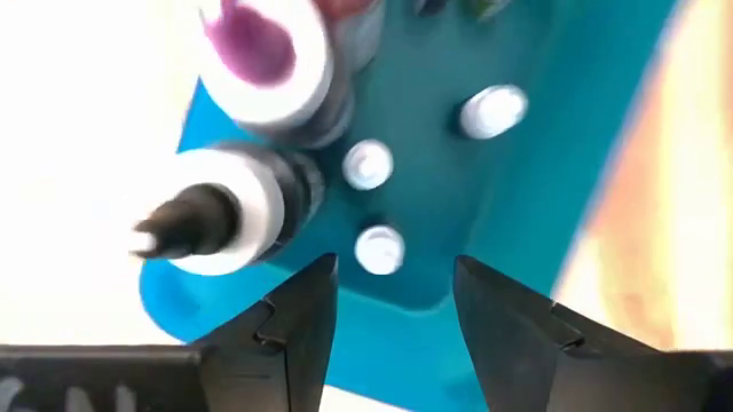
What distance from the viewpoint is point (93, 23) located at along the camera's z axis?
164 millimetres

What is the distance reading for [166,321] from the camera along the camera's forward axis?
0.179 metres

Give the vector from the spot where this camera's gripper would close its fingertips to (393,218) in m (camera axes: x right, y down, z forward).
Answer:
(0.001, -0.015, 0.066)

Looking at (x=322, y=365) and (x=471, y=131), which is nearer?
(x=322, y=365)

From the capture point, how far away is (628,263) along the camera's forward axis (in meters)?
0.183

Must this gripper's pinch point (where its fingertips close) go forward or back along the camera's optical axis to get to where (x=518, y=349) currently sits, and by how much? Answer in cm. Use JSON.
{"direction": "back", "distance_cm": 3.7}

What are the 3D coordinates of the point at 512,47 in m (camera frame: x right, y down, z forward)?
(0.065, -0.074, 0.167)

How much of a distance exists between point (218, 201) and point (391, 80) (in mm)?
113

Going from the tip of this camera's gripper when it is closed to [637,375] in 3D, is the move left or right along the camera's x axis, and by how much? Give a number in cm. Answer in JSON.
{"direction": "right", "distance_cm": 2.4}

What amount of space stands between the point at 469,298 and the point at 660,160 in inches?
5.87

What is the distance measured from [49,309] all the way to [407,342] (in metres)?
0.176

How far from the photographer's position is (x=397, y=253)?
14.3cm

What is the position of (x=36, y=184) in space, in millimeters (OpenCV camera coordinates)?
(-156, -12, 172)

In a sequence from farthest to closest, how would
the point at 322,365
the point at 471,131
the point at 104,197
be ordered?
1. the point at 104,197
2. the point at 471,131
3. the point at 322,365

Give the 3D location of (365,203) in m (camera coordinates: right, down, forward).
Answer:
(-0.002, -0.003, 0.174)

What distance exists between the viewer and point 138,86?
168 millimetres

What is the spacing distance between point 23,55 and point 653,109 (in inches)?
11.42

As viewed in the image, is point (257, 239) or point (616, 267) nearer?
point (257, 239)

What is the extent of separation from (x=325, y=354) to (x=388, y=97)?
4.74 inches

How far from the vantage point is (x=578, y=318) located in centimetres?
7.0

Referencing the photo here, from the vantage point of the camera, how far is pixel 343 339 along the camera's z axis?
0.596 ft

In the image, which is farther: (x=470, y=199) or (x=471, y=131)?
(x=470, y=199)

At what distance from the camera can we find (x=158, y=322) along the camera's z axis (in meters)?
0.178

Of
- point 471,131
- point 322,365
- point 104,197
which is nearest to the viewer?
point 322,365

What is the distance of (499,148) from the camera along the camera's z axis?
0.173 metres

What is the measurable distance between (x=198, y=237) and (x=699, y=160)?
22.1 cm

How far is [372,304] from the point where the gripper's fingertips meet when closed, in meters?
0.078
